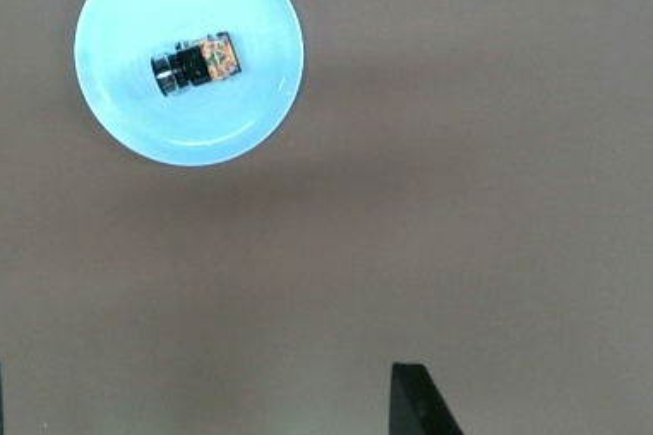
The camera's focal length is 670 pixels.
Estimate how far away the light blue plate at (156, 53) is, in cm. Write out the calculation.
Real span ≈ 18.5 cm
Edge pixels: (74, 53), (302, 53)
Span in the image = 302 − 74 = 228 px
Distance from the camera = focal length × real span / span in the image = 670 × 18.5 / 228 = 54.4 cm
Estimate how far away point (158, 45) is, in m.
0.547
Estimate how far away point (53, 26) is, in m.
0.545
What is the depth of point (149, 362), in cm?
63.4
